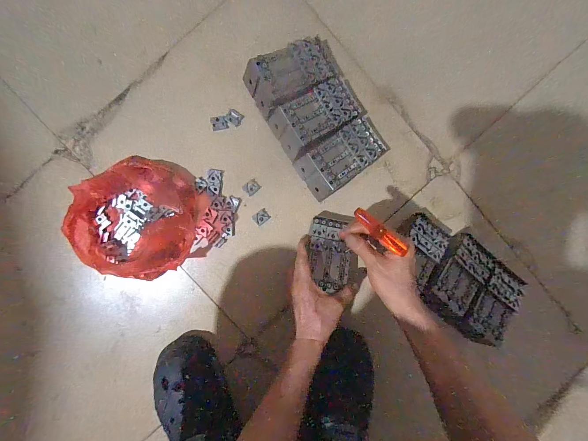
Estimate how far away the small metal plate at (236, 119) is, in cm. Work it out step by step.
Endpoints: (227, 113), (241, 123)
True span ≈ 3.2 cm
Span in pixels = √((241 − 227)² + (123 − 113)²) = 17 px
Focal length ≈ 260 px
Distance from the camera = focal length × true span ÷ span in pixels = 260 × 3.2 ÷ 17 = 48.9 cm
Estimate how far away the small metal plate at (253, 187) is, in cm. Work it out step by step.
Endpoints: (245, 192), (257, 181)
True span ≈ 3.1 cm
Span in pixels = √((257 − 245)² + (192 − 181)²) = 16 px
Distance from the camera = focal length × true span ÷ span in pixels = 260 × 3.1 ÷ 16 = 50.4 cm
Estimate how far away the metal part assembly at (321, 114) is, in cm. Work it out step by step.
Endpoints: (278, 140), (351, 89)
True span ≈ 15.6 cm
Span in pixels = √((351 − 278)² + (140 − 89)²) = 89 px
Distance from the camera = focal length × true span ÷ span in pixels = 260 × 15.6 ÷ 89 = 45.6 cm
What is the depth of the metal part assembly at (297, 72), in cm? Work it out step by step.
Endpoints: (248, 92), (328, 44)
True span ≈ 16.1 cm
Span in pixels = √((328 − 248)² + (92 − 44)²) = 93 px
Distance from the camera = focal length × true span ÷ span in pixels = 260 × 16.1 ÷ 93 = 45.0 cm
